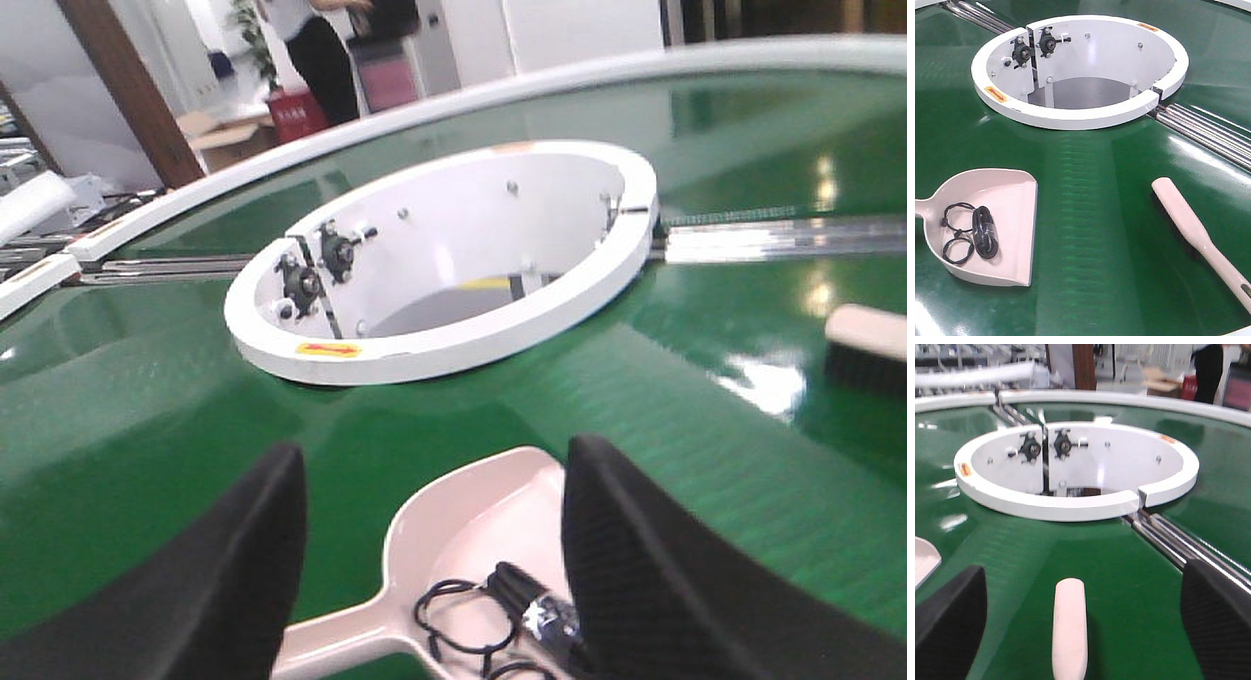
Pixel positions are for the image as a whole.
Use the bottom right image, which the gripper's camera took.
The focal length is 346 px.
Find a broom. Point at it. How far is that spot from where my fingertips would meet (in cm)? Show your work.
Where the fingertips would meet: pixel (1082, 586), depth ≈ 12.0 cm
Broom: pixel (1070, 628), depth ≈ 38.6 cm
Forward = object depth - fingertip depth = 38.6 - 12.0 = 26.6 cm
Right of the fingertips ≈ -1.3 cm
Down from the fingertips ≈ 11.3 cm
Straight-line distance = sqrt(forward^2 + right^2 + down^2) = sqrt(26.6^2 + (-1.3)^2 + 11.3^2) = 28.9 cm
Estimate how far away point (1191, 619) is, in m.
0.102
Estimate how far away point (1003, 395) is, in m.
1.551
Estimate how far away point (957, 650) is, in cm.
8.4
